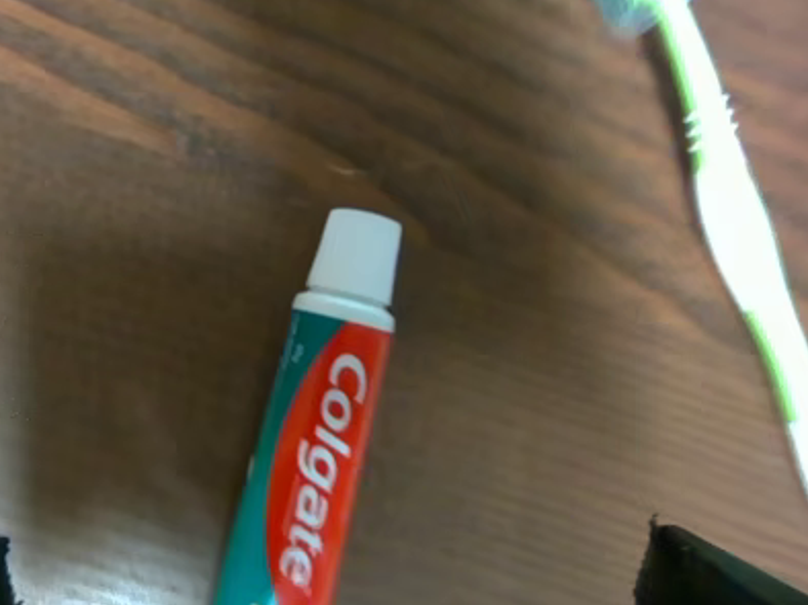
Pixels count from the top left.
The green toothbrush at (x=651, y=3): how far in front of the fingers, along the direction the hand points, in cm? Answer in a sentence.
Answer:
Looking down the gripper's axis, the fingertips are behind the green toothbrush at (x=651, y=3) by 9.5 cm.
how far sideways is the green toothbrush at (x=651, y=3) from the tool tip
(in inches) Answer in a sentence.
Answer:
Measured sideways from the fingers, the position of the green toothbrush at (x=651, y=3) is 3.0 in to the right.
